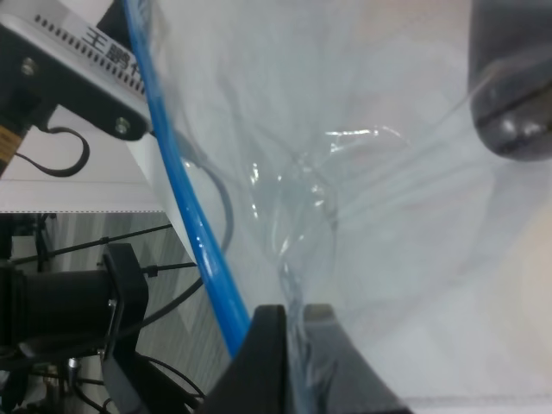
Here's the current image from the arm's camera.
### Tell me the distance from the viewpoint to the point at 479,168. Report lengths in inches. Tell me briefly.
The estimated depth of the point at 479,168 from the camera is 10.3 in.

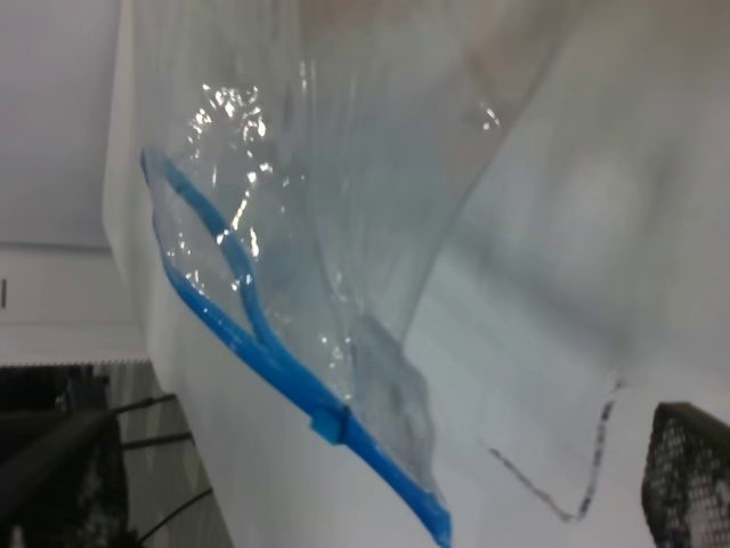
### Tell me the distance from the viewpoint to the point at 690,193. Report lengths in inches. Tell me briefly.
The estimated depth of the point at 690,193 from the camera is 5.5 in.

